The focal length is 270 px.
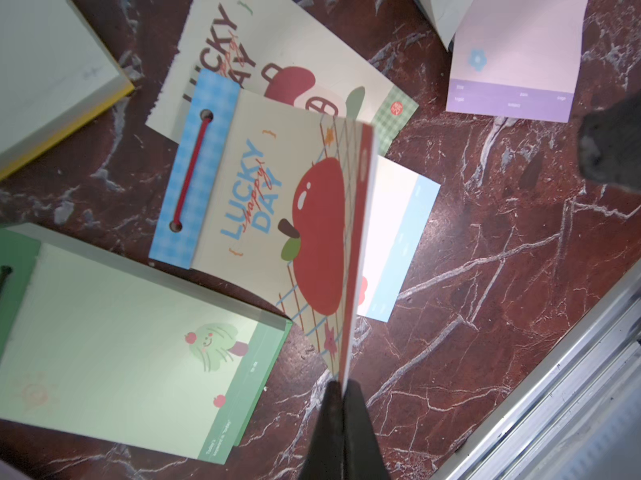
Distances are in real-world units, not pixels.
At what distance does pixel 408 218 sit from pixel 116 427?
0.203m

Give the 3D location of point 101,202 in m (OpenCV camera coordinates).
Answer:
(-0.117, -0.019, 0.155)

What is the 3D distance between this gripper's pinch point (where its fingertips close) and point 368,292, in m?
0.081

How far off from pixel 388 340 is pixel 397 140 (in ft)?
0.430

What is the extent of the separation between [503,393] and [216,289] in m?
0.244

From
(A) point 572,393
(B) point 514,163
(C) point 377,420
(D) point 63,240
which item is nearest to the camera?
(D) point 63,240

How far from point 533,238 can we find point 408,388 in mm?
146

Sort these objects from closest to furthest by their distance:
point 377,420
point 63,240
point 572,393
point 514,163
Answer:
point 63,240 < point 514,163 < point 377,420 < point 572,393

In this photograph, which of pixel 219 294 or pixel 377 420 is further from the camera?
pixel 377 420

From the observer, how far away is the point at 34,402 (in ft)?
0.501

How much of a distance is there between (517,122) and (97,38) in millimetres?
247

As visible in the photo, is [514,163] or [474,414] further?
[474,414]

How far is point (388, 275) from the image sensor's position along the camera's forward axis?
170mm

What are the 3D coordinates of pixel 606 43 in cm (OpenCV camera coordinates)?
(20.7, -13.4, 17.7)

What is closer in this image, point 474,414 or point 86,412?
point 86,412

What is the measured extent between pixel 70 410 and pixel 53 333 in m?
0.042

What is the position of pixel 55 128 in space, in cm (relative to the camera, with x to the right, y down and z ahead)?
(-12.5, -5.0, 13.8)

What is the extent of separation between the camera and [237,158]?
0.140m

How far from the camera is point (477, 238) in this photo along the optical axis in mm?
190

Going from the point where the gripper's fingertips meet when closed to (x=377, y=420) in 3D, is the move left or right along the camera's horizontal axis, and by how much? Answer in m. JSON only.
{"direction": "right", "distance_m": 0.037}

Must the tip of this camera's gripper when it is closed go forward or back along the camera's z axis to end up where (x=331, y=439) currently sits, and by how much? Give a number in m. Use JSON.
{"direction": "back", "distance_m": 0.027}

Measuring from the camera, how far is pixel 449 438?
0.217 m

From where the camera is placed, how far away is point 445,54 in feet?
0.539

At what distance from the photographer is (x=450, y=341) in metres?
0.201

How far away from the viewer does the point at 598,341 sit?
0.221 meters

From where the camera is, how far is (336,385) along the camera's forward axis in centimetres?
8.8

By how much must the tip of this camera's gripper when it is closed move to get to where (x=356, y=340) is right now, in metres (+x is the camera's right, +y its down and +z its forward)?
(0.018, 0.017, 0.095)
